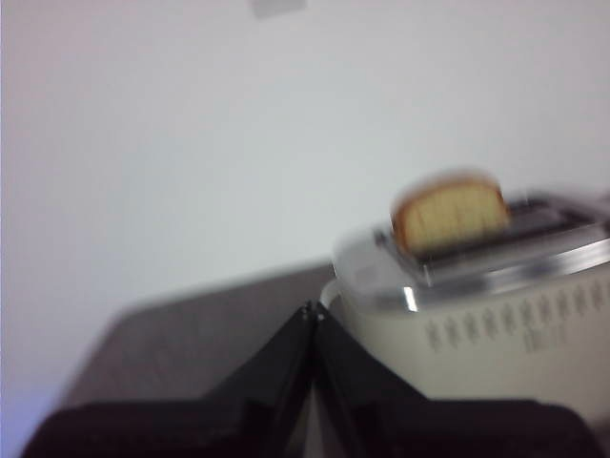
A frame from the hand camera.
the point at (71, 182)/the point at (568, 309) closer to camera ... The point at (568, 309)
point-to-point distance the point at (520, 78)–the point at (71, 182) ... 79.9 cm
camera depth of the point at (520, 78) ... 76.3 cm
the point at (19, 161) distance to camera ... 73.1 cm
dist the point at (19, 161) to the point at (568, 309) ... 81.3 cm
distance the point at (469, 152) to the point at (308, 80) ... 32.1 cm
measured depth of the point at (64, 171) ... 73.9 cm
